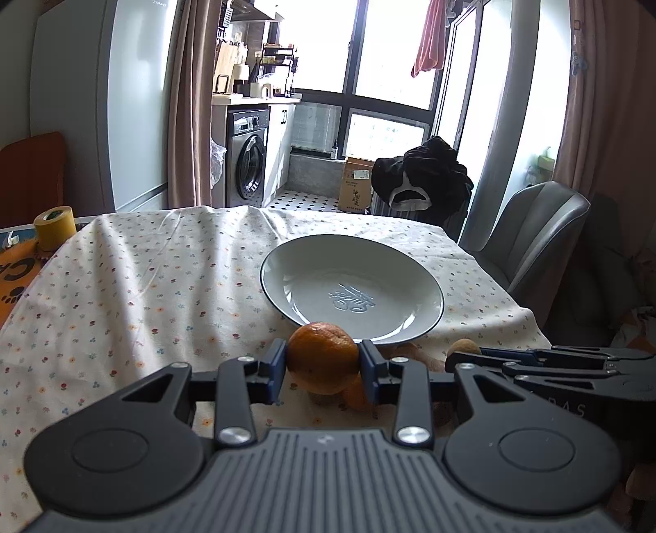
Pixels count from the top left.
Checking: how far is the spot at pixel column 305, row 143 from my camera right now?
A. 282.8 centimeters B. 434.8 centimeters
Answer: A.
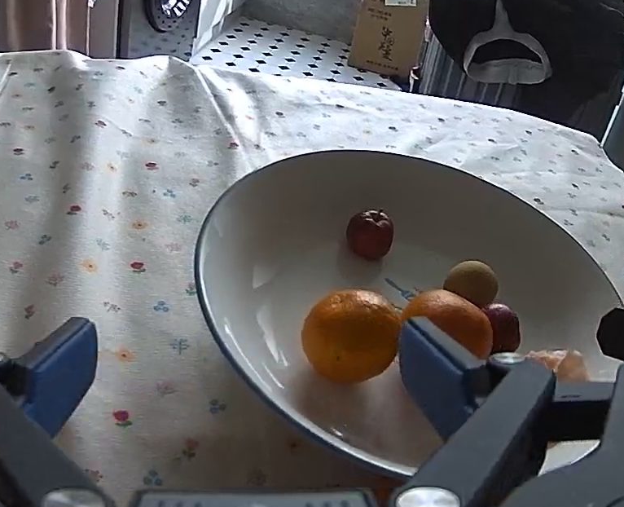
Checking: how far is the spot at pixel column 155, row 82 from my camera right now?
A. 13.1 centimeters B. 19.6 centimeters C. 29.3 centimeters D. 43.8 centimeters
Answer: D.
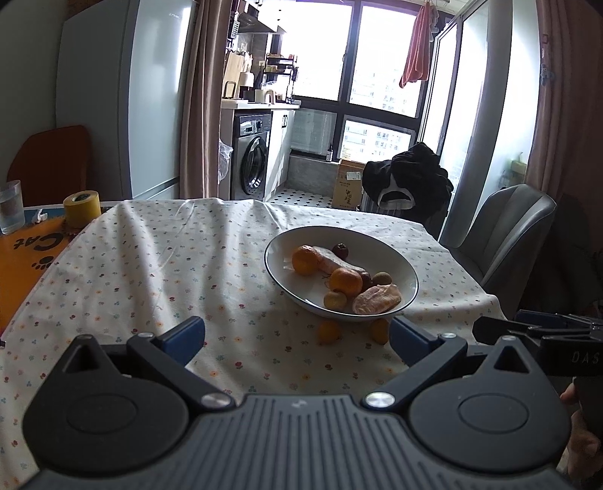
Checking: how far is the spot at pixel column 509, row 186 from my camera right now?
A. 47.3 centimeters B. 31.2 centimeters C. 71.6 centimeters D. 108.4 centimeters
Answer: D.
